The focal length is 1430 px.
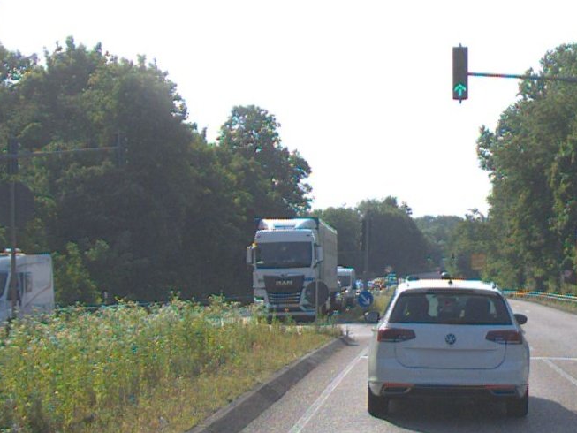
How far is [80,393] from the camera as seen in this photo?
45.8ft

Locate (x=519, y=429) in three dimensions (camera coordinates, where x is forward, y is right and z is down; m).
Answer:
(14.32, 2.34, 2.06)

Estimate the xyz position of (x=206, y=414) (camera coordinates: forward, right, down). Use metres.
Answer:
(14.39, -0.81, 1.88)

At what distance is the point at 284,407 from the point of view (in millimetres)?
16489

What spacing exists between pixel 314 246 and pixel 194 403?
40732mm

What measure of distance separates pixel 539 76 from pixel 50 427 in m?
22.0

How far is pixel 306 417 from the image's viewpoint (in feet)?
50.5

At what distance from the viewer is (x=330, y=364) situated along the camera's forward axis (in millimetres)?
24912

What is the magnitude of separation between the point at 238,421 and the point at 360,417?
1646mm

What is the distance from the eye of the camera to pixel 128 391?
51.5ft

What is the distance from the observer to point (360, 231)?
52826 mm

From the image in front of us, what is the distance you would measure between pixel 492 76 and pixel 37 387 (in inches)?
848

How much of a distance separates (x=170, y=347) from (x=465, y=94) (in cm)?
1496

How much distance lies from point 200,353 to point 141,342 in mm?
3848

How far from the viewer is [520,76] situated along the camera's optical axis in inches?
1263

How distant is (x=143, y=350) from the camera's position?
56.0 ft

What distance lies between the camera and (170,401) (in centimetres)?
1559

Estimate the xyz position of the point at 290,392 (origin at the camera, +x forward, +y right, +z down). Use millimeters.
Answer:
(18511, 22, 2171)
